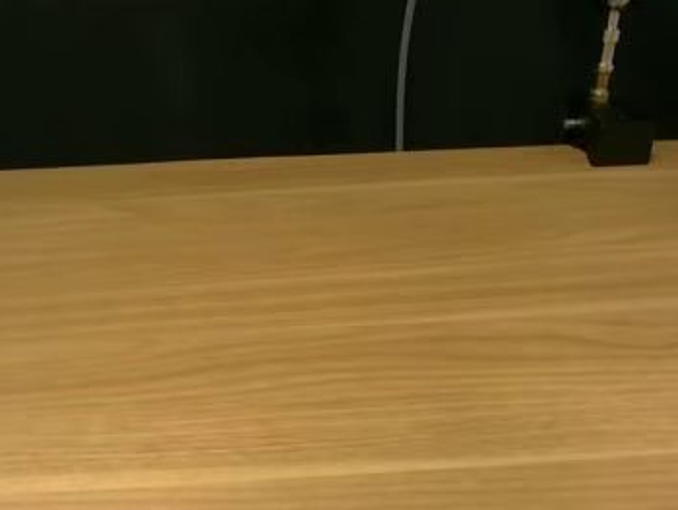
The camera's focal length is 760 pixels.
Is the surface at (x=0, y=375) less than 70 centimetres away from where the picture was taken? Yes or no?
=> Yes
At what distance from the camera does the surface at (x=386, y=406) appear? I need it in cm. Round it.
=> It's 35 centimetres away.
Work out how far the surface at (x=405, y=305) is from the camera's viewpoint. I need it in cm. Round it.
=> Depth: 42 centimetres.
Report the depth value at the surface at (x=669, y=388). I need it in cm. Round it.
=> 36 centimetres from the camera.
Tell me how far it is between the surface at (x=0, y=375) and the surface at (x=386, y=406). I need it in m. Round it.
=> Close to 0.19 metres.
